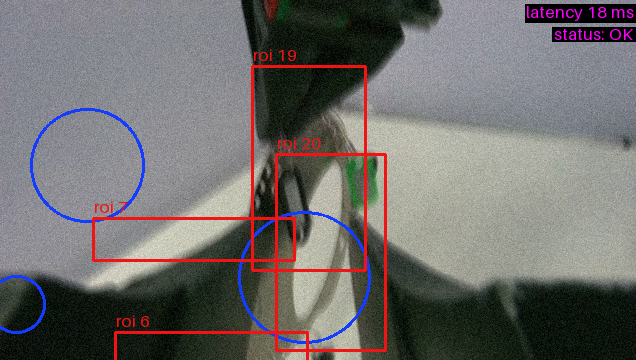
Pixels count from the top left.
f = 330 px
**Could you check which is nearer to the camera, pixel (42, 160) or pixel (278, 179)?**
pixel (278, 179)

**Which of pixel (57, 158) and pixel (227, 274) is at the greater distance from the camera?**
pixel (57, 158)

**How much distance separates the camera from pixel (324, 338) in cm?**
approx. 37.8 centimetres

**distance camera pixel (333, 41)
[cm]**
approx. 12.1 centimetres

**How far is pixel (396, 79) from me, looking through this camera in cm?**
approx. 80.3 centimetres

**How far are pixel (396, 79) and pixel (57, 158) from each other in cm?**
approx. 72.6 centimetres

